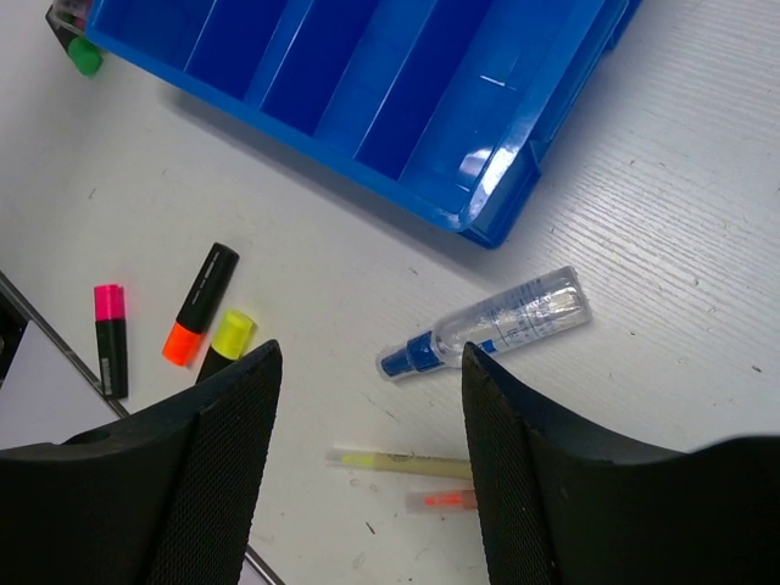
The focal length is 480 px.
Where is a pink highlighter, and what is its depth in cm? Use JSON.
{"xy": [110, 335], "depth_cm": 43.0}
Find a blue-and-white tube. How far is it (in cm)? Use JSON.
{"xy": [488, 323], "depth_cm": 27.1}
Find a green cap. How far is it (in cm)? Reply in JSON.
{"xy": [83, 55], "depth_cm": 46.9}
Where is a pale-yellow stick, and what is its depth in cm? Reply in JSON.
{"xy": [396, 462], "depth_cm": 31.8}
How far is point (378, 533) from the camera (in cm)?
32.2
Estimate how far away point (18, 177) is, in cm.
52.9
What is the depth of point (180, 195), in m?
0.42
